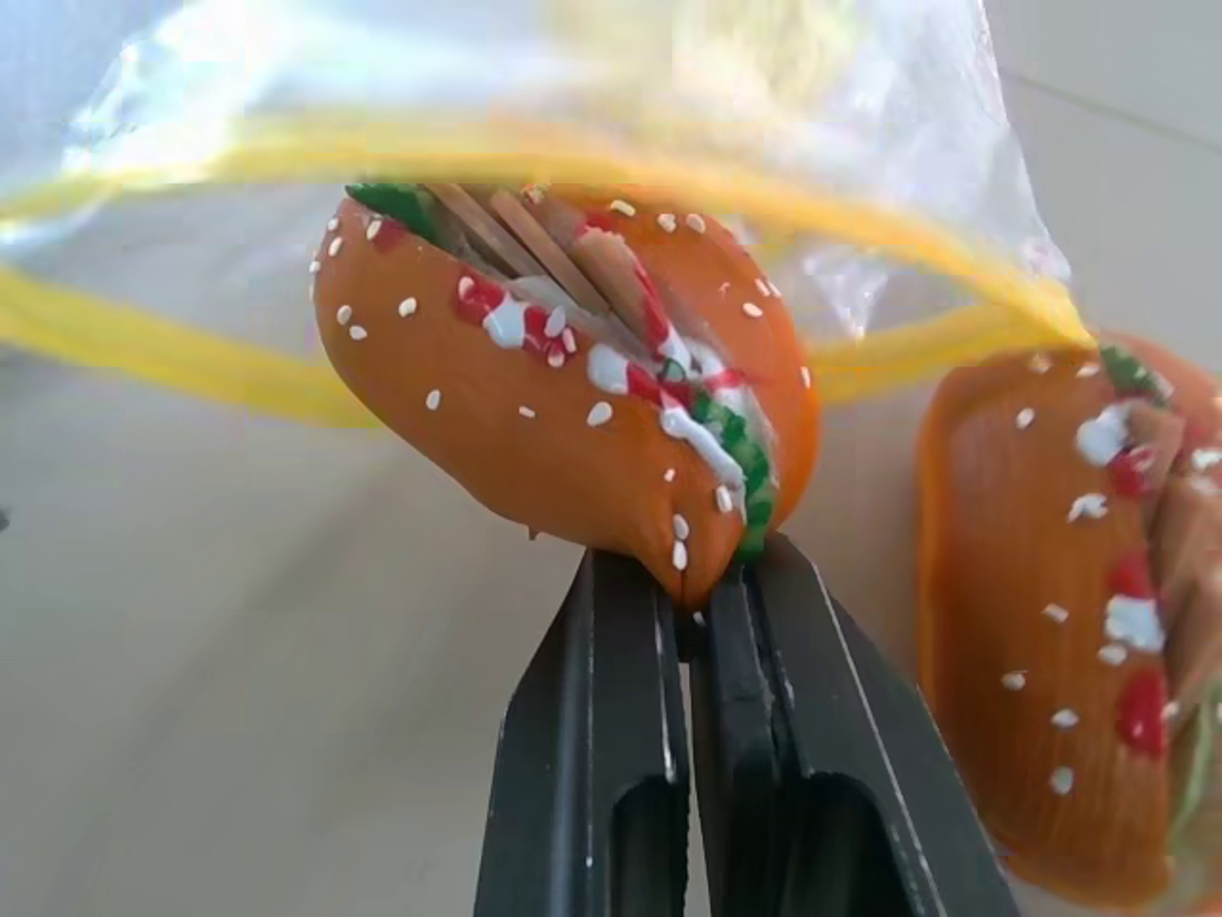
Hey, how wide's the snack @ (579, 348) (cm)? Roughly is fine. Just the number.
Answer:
4
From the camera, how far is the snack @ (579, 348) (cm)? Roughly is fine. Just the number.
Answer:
7
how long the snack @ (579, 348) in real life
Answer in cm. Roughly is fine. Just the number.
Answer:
7
